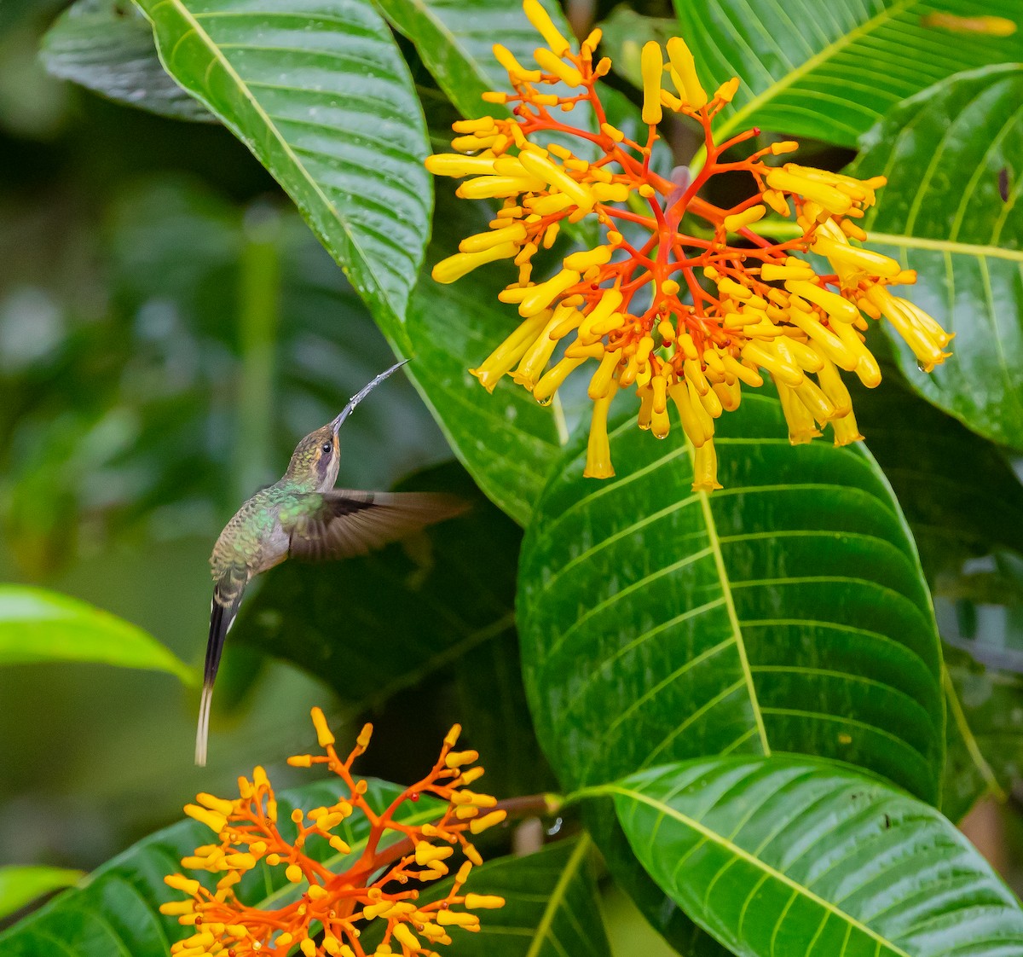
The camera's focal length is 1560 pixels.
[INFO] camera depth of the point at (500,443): 50.5 centimeters
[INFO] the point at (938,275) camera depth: 50.0 centimeters
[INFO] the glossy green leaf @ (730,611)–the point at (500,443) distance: 9.1 centimeters
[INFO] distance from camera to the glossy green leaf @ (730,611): 48.4 centimeters
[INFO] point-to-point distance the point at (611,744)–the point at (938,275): 18.2 centimeters
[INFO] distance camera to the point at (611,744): 48.9 centimeters
